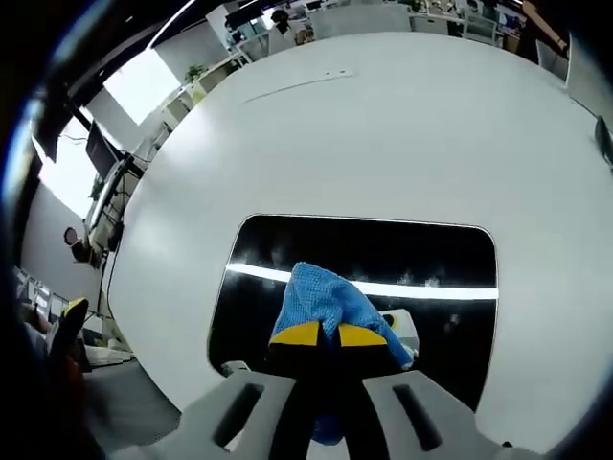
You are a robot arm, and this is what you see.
Looking at the blue cleaning cloth at (324,296) and the thin pale strip at (297,85), the one further back is the thin pale strip.
Looking at the spot at pixel (220,121) and the round white table at (384,125), the one further back is the spot at pixel (220,121).
Looking at the spot at pixel (238,365) and the spot at pixel (181,213), the one further back is the spot at pixel (181,213).
Looking at the spot at pixel (381,347) and the spot at pixel (417,268), the one further back is the spot at pixel (417,268).
Looking at the spot at pixel (483,289) and the spot at pixel (470,118), the one further back is the spot at pixel (470,118).
The round white table at (384,125) lies at a distance from the thin pale strip at (297,85) of about 0.253 m.
